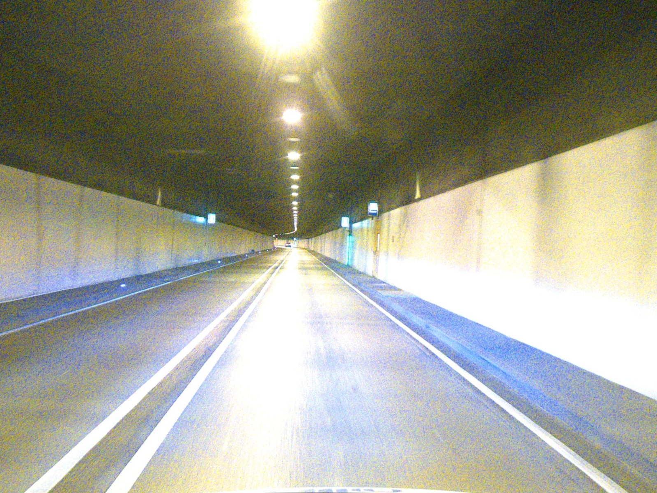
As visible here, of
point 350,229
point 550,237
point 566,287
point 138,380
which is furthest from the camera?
point 350,229

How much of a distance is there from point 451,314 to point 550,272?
4519 millimetres

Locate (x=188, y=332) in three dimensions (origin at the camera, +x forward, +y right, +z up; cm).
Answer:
(1148, -243, -141)

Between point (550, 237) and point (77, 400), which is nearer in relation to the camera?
point (77, 400)

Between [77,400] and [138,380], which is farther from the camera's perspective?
[138,380]

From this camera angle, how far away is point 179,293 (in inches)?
778

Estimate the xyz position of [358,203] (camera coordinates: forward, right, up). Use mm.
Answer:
(38851, 1766, 2377)

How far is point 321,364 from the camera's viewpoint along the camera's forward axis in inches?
340

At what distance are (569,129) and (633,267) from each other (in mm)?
2478

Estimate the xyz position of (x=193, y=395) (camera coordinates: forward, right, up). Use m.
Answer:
(6.64, -1.36, -1.42)

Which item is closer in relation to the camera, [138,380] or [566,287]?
[138,380]

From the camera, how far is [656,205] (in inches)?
263

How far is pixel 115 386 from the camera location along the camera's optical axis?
23.2ft

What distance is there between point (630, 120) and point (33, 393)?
22.4 ft

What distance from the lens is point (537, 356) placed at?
28.0 feet

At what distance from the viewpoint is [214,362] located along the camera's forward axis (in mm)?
8545

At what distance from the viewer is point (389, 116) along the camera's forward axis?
18.5 metres

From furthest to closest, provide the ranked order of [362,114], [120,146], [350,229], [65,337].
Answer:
1. [350,229]
2. [120,146]
3. [362,114]
4. [65,337]

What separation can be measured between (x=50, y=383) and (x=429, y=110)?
12.9m

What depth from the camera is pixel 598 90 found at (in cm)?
804

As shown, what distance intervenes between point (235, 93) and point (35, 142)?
4678mm

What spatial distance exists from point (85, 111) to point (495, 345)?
43.7 ft

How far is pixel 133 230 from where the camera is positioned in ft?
79.0
